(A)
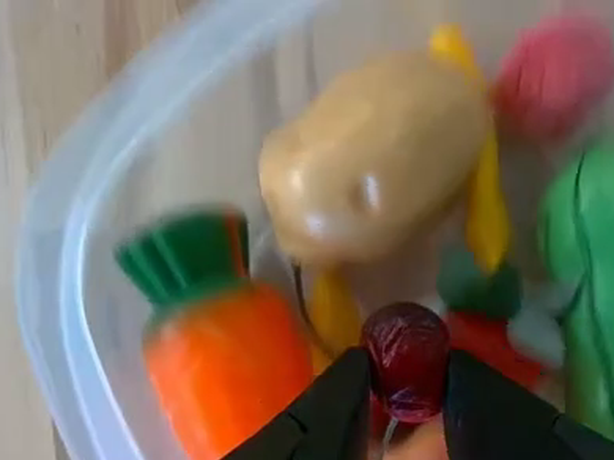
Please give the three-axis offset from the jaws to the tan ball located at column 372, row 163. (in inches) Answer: left 0.4, up 1.6, forward 0.9
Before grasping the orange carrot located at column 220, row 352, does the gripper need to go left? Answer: Yes.
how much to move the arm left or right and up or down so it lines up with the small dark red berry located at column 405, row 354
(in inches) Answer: left 0.1, up 0.4
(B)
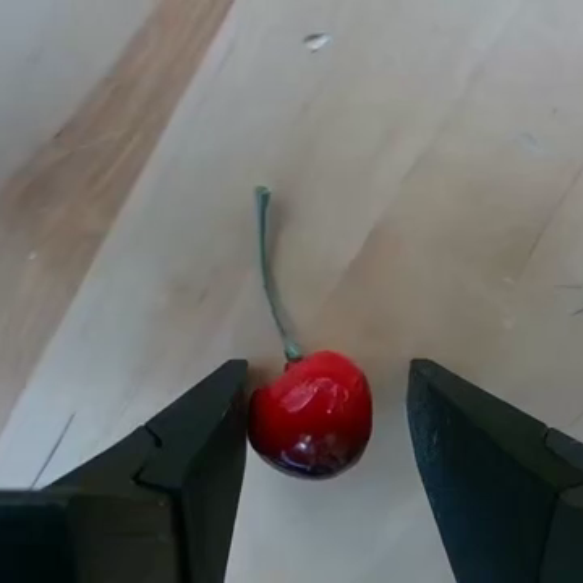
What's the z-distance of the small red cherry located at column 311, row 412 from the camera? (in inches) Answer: 3.9
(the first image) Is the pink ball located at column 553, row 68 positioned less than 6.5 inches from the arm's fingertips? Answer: Yes.
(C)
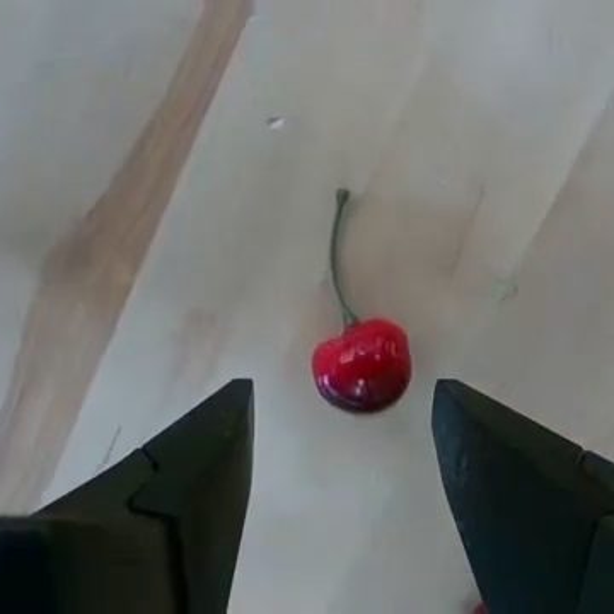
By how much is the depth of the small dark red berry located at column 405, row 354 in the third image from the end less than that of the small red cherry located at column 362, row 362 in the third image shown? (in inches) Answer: 1.4
